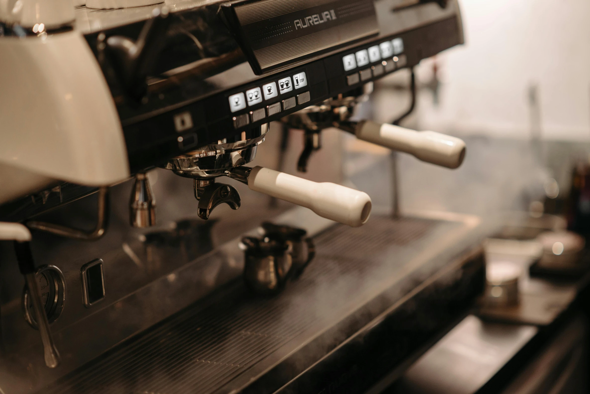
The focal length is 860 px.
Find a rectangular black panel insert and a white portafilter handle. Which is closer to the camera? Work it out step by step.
Rectangular black panel insert: pixel (92, 282), depth ≈ 104.8 cm
White portafilter handle: pixel (314, 196), depth ≈ 89.6 cm
Comparison: 89.6 < 104.8
Answer: white portafilter handle
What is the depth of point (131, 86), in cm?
76.0
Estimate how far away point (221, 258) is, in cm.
121.6
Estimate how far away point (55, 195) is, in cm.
99.9
